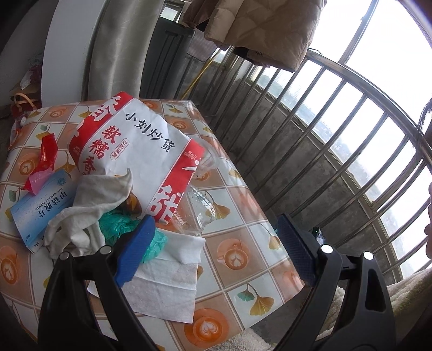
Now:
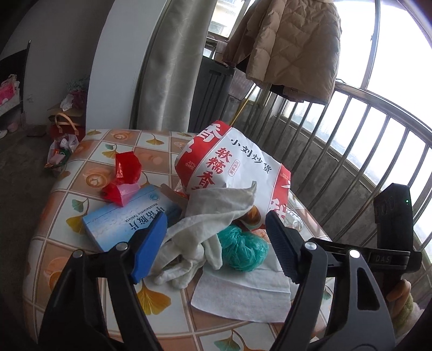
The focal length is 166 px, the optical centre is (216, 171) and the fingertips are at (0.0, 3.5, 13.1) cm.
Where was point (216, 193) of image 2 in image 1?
[92, 181]
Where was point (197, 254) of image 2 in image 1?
[80, 244]
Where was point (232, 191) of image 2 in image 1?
[106, 179]
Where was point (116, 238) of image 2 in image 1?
[30, 227]
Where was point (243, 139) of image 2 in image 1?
[144, 112]
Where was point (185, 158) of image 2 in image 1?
[73, 143]
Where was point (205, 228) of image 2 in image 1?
[75, 222]
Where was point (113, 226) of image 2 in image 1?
[28, 215]
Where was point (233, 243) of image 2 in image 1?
[115, 234]
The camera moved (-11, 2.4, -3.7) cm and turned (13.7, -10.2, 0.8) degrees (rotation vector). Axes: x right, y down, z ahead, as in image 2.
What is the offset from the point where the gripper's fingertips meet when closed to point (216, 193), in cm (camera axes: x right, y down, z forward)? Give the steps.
Match in image 1: (92, 181)
Lens distortion: too large to triangulate
Estimated depth ≈ 20.0 cm
Right of the camera = (x - centre x) * depth / focal length = (216 - 216) * 20.0 / 166 = 0.0 cm
Down from the camera = (y - centre y) * depth / focal length = (193 - 171) * 20.0 / 166 = 2.7 cm
Offset = (right, down, depth) - fingertips = (0.0, 2.7, 20.0) - (0.0, 3.5, 13.1) = (0.0, -0.8, 6.9) cm
Would the fingertips close on that exact spot? no
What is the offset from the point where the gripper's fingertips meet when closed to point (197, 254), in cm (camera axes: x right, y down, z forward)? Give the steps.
Match in image 1: (80, 244)
Lens distortion: too large to triangulate
Estimated depth ≈ 16.6 cm
Right of the camera ≈ -2.1 cm
Down from the camera ≈ 9.1 cm
Offset = (right, down, depth) - fingertips = (-2.1, 9.1, 16.6) - (0.0, 3.5, 13.1) = (-2.1, 5.6, 3.5) cm
Would the fingertips close on that exact spot? no
